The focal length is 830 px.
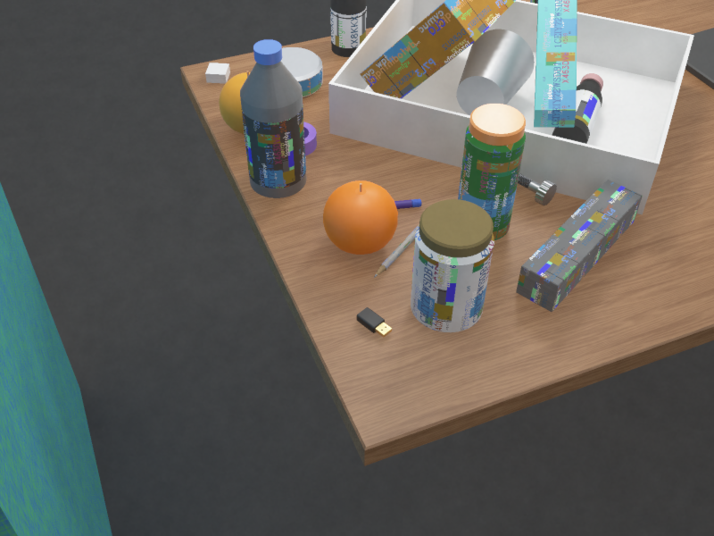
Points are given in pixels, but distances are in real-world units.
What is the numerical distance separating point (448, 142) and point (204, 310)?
2.792ft

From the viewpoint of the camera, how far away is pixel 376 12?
2.580 metres

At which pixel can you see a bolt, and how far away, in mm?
(539, 189), 967 mm

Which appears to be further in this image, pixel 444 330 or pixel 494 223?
pixel 494 223

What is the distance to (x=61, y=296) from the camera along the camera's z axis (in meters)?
1.739

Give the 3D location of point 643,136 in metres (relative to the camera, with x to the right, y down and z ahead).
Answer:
(0.370, -0.170, 1.076)

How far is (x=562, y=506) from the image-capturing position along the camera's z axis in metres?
1.406

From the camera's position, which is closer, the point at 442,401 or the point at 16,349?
the point at 442,401

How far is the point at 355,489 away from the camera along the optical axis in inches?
56.21

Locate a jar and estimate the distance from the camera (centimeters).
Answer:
(451,265), 77.1 centimeters

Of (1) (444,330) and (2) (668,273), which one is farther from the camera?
(2) (668,273)

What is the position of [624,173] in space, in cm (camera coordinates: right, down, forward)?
(30.3, -10.7, 94.6)

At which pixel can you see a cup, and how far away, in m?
[494,70], 1.043 m

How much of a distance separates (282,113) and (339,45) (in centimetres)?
33.4

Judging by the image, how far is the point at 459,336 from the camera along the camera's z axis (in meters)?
0.842

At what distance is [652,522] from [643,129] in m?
0.684

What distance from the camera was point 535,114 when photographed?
100.1 cm

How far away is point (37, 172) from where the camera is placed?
2.024 metres

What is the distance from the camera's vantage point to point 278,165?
95.7 centimetres

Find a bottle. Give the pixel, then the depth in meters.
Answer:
(273,124), 0.915 meters

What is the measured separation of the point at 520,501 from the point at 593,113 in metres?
0.693
